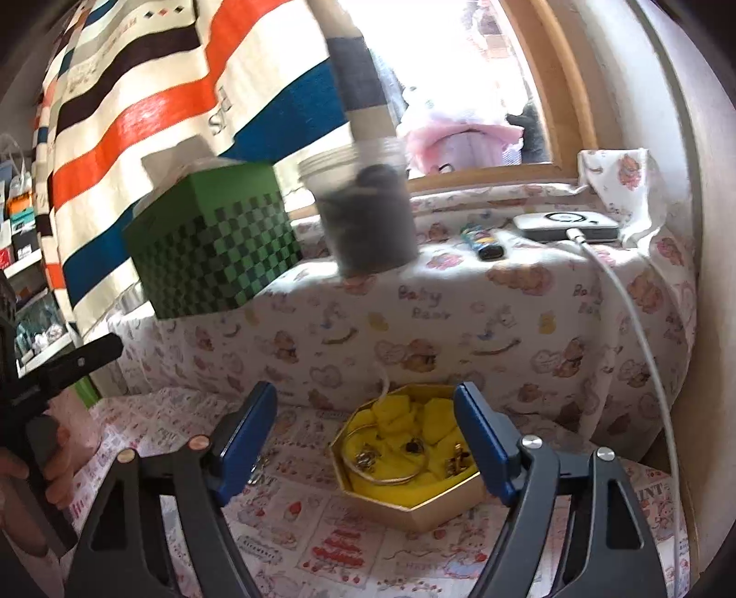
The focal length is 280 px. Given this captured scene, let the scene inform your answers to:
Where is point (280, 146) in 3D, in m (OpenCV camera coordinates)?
(-0.093, -0.180, 0.260)

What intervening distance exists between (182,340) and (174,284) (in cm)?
12.0

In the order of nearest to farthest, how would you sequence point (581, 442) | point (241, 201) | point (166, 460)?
1. point (166, 460)
2. point (581, 442)
3. point (241, 201)

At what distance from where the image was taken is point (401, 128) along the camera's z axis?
1.069 ft

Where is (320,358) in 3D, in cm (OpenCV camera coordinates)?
(-4.3, 4.6, 26.5)

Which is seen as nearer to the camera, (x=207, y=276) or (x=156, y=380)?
(x=207, y=276)

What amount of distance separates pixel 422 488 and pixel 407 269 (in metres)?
0.16

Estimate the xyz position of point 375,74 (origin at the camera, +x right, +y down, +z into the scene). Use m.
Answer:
(0.007, -0.183, 0.162)

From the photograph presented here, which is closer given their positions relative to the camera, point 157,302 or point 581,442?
point 581,442

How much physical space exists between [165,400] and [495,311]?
0.50 metres

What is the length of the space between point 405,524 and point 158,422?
385mm

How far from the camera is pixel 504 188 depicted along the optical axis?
0.25 meters

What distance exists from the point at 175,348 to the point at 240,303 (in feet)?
0.72

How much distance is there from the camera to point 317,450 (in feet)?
0.81

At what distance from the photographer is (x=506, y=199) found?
0.25m

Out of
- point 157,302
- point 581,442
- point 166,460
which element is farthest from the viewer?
point 157,302

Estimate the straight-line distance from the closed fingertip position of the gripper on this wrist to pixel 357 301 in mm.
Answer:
102

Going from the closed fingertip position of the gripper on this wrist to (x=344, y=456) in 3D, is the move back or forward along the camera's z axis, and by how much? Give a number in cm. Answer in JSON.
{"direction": "forward", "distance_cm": 6.4}

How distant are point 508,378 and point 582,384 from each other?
0.08 m

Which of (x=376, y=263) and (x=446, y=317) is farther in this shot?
(x=376, y=263)

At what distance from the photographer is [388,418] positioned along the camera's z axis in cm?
22.5

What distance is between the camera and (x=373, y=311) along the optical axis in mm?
220

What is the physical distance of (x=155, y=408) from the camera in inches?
14.12

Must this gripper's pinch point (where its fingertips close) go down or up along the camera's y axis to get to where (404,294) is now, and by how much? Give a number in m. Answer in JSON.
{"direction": "up", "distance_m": 0.048}

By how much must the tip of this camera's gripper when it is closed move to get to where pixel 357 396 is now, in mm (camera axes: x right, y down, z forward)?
(-10, 51, 146)

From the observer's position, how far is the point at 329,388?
282mm

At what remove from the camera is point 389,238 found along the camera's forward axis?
0.22 m
